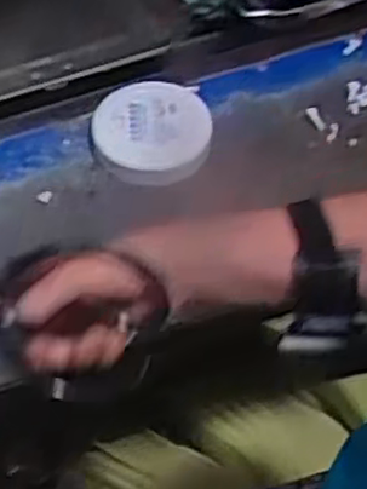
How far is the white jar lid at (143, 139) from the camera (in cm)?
77.1
